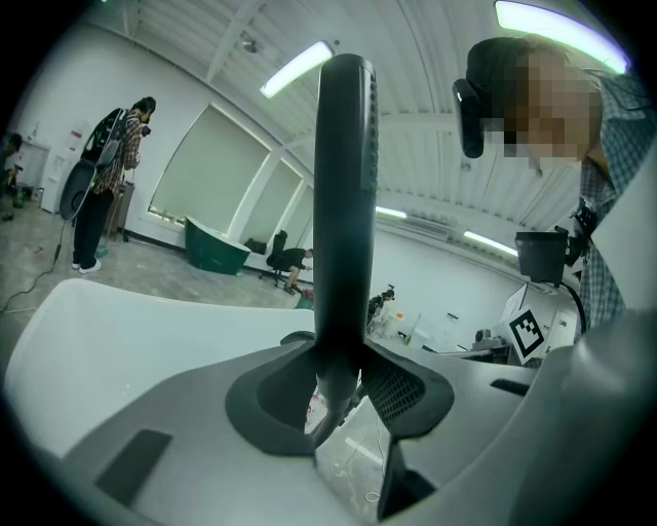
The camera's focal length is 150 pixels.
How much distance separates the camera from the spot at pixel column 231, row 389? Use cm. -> 7
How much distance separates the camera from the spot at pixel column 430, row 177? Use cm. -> 213
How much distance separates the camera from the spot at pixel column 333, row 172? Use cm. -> 7
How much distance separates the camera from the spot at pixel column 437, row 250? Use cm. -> 362
